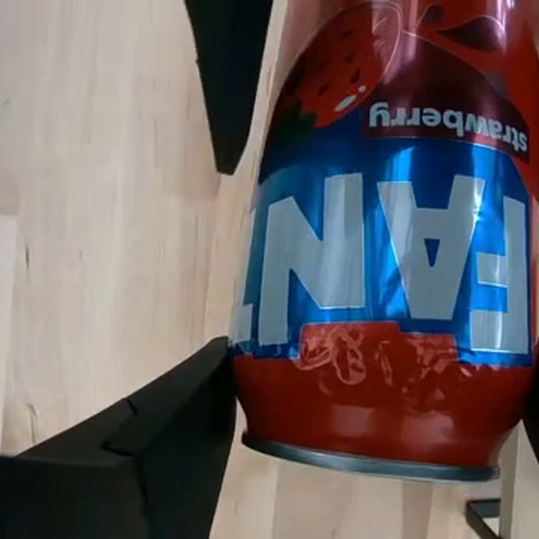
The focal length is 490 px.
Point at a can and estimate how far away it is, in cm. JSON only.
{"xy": [387, 334], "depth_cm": 8.1}
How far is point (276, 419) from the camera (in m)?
0.086
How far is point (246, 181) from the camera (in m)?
0.256
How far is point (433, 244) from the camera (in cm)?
8.4
